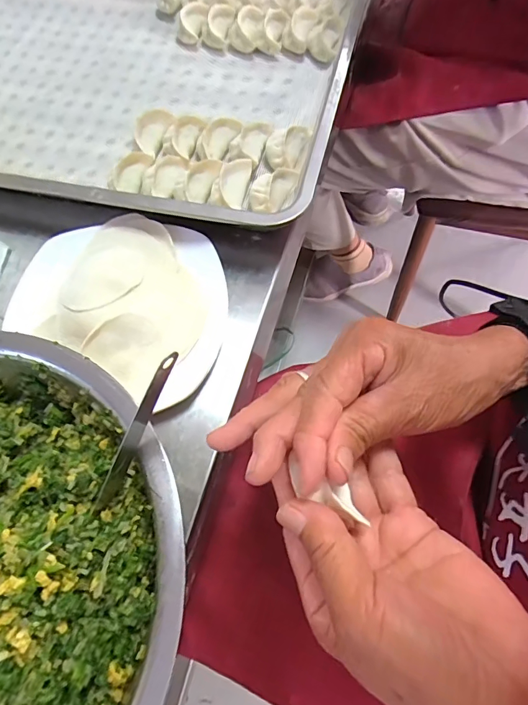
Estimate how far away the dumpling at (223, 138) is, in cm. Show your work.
Opposite edges: (230, 118), (203, 158)
Physical span ≈ 4.6 cm
Span in pixels = sqrt((230 - 203)^2 + (158 - 118)^2) = 48 px
Focal length ≈ 430 px
Depth = focal length * physical span / span in pixels = 430 * 4.6 / 48 = 41.2 cm
